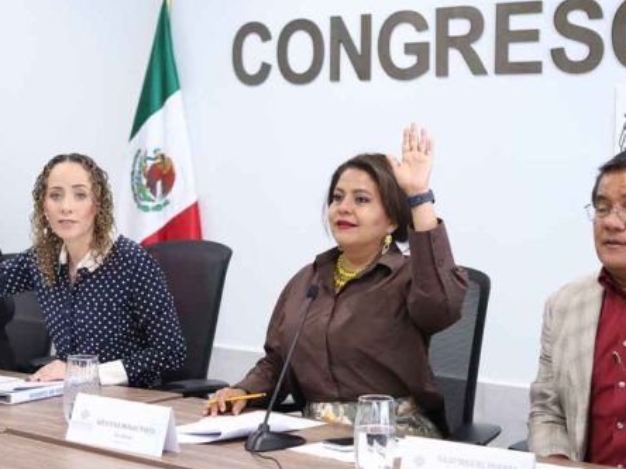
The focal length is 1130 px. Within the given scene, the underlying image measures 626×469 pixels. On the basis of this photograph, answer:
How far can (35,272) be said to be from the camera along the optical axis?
10.4 feet

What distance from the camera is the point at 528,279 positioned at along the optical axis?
437 centimetres

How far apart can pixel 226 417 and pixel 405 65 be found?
8.20 feet

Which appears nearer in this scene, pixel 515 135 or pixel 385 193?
pixel 385 193

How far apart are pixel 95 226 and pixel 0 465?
1.22 m

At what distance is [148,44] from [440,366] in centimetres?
320

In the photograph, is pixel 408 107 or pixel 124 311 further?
pixel 408 107

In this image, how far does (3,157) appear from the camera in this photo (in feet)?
20.1

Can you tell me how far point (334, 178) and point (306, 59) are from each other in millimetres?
2175

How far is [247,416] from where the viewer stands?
2.42 meters

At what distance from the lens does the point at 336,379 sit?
2.67 m

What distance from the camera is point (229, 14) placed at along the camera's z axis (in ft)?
17.0

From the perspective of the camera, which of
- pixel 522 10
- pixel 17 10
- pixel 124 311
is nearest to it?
pixel 124 311

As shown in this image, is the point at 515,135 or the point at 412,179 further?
the point at 515,135

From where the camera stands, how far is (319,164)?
493 centimetres

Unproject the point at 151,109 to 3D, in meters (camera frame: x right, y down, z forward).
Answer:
(-0.75, -0.58, 5.29)

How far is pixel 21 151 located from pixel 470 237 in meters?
2.68

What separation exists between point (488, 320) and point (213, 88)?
5.65ft

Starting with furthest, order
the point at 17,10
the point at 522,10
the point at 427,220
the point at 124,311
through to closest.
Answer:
the point at 17,10
the point at 522,10
the point at 124,311
the point at 427,220

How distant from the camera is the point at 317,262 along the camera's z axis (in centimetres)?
285

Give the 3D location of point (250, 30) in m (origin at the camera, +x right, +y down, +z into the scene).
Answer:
(-0.28, -0.92, 5.09)

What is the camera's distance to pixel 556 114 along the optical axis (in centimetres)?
425

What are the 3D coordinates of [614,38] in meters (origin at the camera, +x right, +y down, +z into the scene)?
(1.09, -0.71, 4.09)
